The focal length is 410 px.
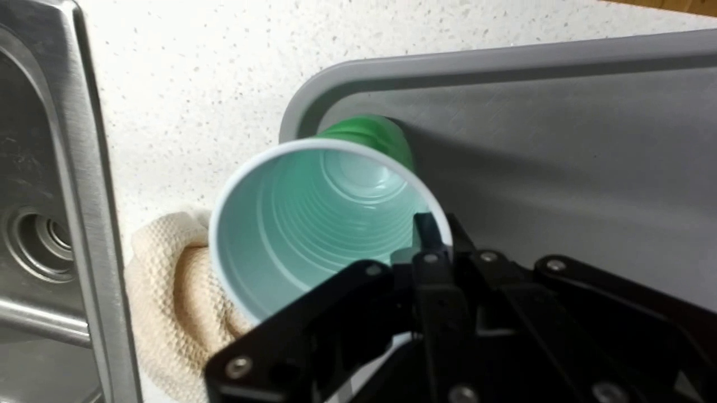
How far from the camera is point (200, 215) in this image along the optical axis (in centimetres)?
31.4

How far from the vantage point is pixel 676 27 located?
21.4 centimetres

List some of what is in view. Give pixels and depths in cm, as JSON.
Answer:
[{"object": "round drain", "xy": [41, 244], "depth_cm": 57.3}]

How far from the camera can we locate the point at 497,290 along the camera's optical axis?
10.5 cm

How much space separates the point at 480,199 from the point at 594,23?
0.117m

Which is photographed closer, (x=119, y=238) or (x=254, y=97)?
(x=254, y=97)

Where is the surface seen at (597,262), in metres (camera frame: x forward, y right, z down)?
(0.273, 0.157, 0.044)

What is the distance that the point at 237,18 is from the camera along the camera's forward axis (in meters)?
0.250

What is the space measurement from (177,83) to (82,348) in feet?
1.555

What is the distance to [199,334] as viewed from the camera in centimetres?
28.0

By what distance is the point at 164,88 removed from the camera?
0.907ft

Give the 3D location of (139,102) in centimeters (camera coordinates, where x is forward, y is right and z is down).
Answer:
(28.4, -15.5, -6.5)

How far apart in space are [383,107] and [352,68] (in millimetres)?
32

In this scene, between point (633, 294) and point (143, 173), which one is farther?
point (143, 173)

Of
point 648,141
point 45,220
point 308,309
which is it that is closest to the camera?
point 308,309

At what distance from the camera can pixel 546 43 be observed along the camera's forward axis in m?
0.222

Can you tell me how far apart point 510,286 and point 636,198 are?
197mm

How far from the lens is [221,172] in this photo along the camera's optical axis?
0.296 meters
